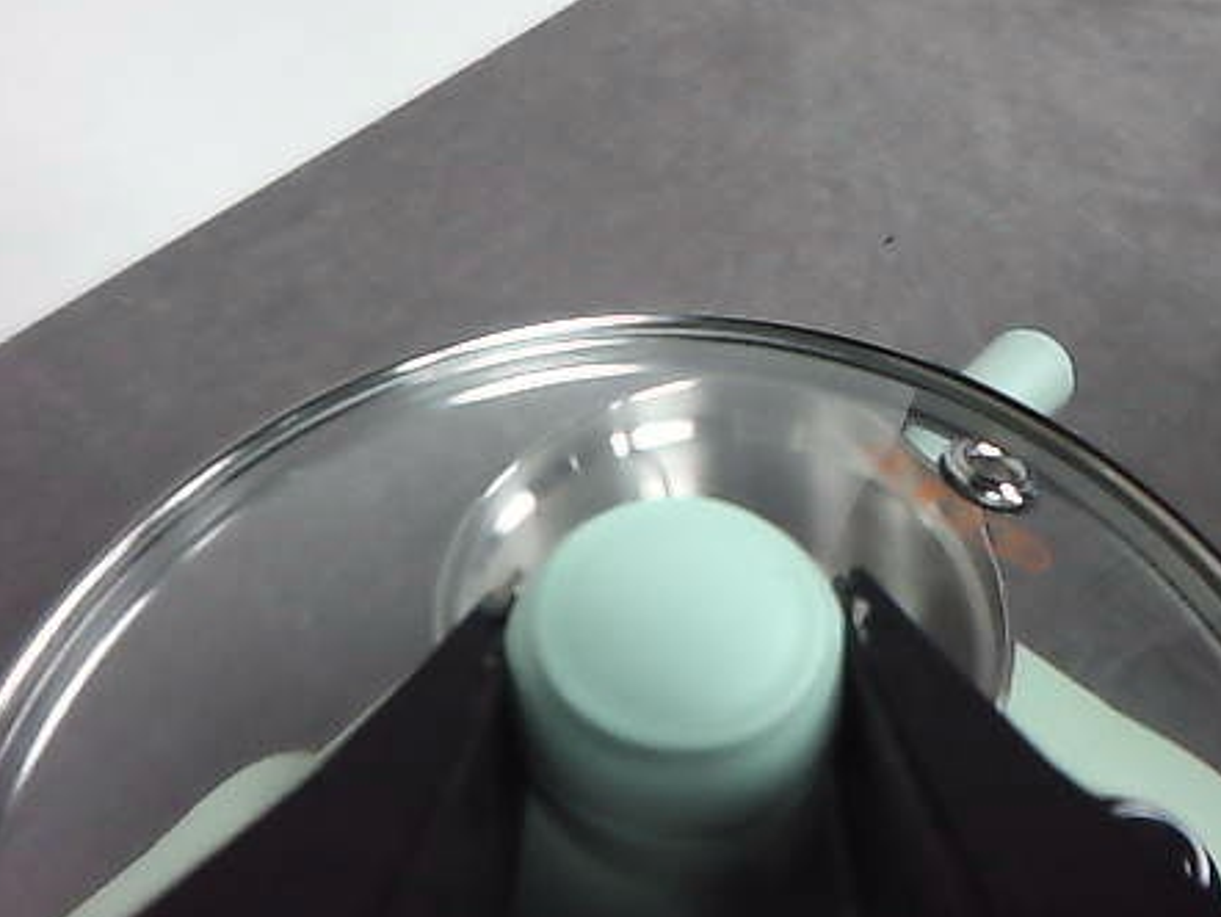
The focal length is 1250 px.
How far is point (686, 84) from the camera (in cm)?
74.7
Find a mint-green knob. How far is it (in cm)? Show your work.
Position in the image: (672, 639)
Edge pixels: (675, 498), (675, 838)
Size in pixels = 838 - 498 = 340 px
True size ≈ 3.0 cm
Distance from the camera = focal length × true size / size in pixels = 1250 × 3.0 / 340 = 11.0 cm
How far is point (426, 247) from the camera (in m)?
0.649
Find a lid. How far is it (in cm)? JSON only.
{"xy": [236, 631], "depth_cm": 16.8}
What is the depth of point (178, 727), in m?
0.160
